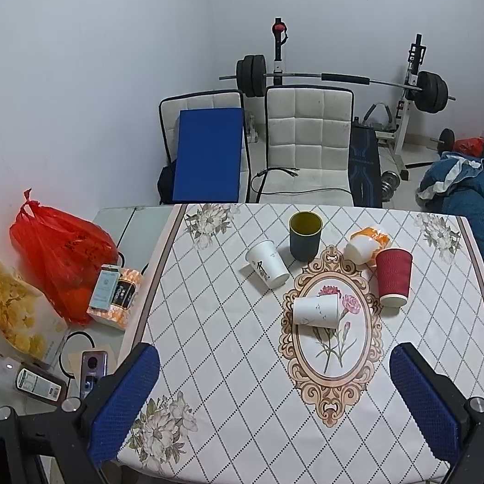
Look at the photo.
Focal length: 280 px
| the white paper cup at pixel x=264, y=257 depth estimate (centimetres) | 59.2 |
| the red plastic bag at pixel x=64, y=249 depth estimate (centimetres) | 51.4 |
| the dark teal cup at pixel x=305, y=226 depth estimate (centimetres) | 61.8 |
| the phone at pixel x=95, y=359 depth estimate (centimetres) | 51.5 |
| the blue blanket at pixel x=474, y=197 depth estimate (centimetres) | 133.4 |
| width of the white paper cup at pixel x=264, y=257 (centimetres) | 6.1 |
